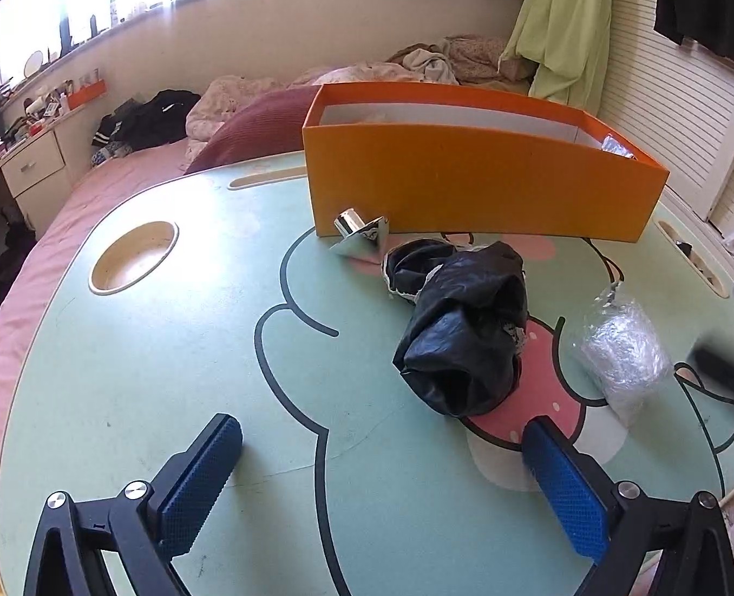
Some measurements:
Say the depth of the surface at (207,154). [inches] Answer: 10.9
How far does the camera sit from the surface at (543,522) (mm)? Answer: 81
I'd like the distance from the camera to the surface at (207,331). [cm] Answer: 14.3
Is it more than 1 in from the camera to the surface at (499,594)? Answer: yes
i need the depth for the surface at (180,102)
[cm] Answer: 84.0
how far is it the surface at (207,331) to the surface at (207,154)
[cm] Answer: 21.9
